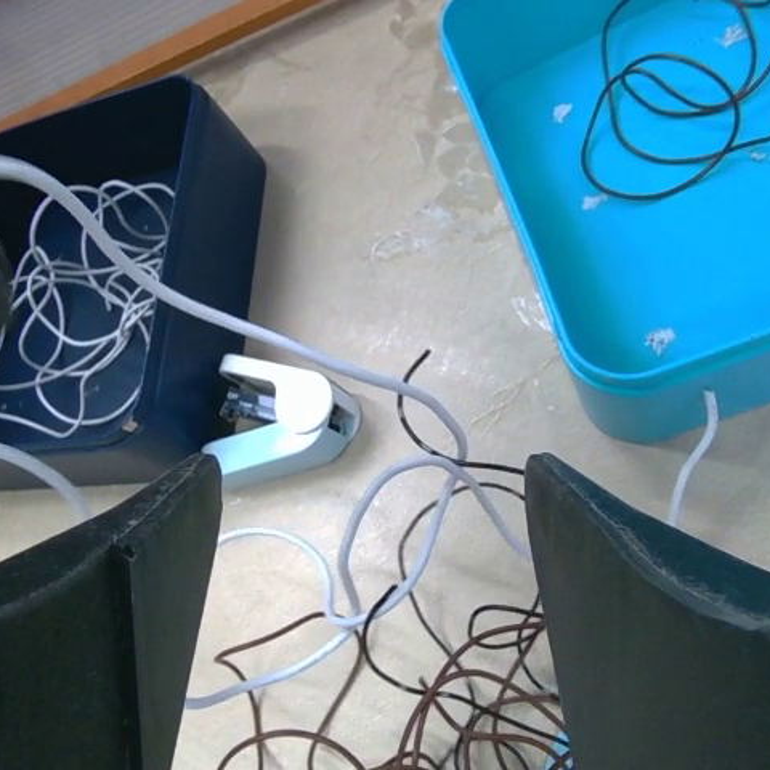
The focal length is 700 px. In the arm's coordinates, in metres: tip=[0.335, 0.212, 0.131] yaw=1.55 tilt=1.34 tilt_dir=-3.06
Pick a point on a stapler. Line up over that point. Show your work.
Stapler: pixel (302, 409)
Going straight down, the gripper lands at: (508, 565)
Error right in the image ≈ -0.070 m
Error up in the image ≈ 0.061 m
Image right, in the arm's axes = (cos(yaw), sin(yaw)) = (cos(1.55), sin(1.55)) = (0.021, 1.000)
Image up, in the arm's axes = (-sin(yaw), cos(yaw)) = (-1.000, 0.021)
Move = error right × image right + error up × image up = -0.070 × (0.021, 1.000) + 0.061 × (-1.000, 0.021) = (-0.062, -0.069) m
Goal = tip + move = (0.335, 0.212) + (-0.062, -0.069) = (0.273, 0.143) m
Distance to move = √((-0.062)² + (-0.069)²) = 0.093 m
Lined up to begin with (within 0.02 m)? 0.093 ≥ 0.02, so no
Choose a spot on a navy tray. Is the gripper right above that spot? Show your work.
Navy tray: pixel (151, 135)
Going straight down, the gripper lands at: (508, 565)
Error right in the image ≈ -0.165 m
Error up in the image ≈ 0.232 m
Image right, in the arm's axes = (cos(yaw), sin(yaw)) = (cos(1.55), sin(1.55)) = (0.021, 1.000)
Image up, in the arm's axes = (-sin(yaw), cos(yaw)) = (-1.000, 0.021)
Move = error right × image right + error up × image up = -0.165 × (0.021, 1.000) + 0.232 × (-1.000, 0.021) = (-0.235, -0.160) m
Goal = tip + move = (0.335, 0.212) + (-0.235, -0.160) = (0.100, 0.052) m
Distance to move = √((-0.235)² + (-0.160)²) = 0.284 m
Lined up (within 0.02 m)? 0.284 ≥ 0.02, so no
